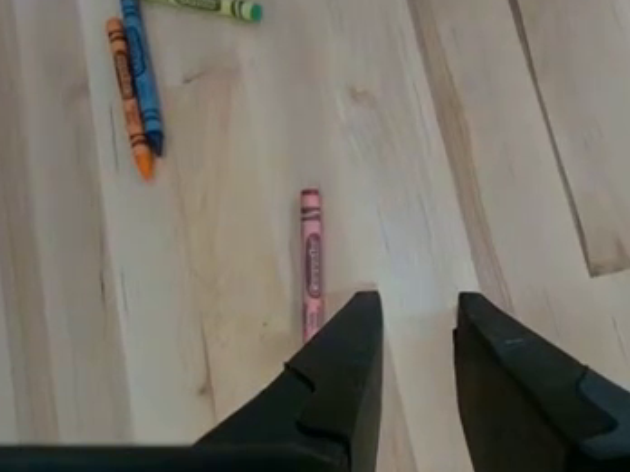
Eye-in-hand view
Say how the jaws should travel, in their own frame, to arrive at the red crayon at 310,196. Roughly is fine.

39 millimetres left, then 26 millimetres down, then 160 millimetres forward.

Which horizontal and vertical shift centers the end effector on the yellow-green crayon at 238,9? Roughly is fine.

78 millimetres left, then 53 millimetres up.

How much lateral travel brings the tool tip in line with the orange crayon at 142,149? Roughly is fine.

126 millimetres left.

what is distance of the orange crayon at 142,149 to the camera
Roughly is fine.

295 millimetres.

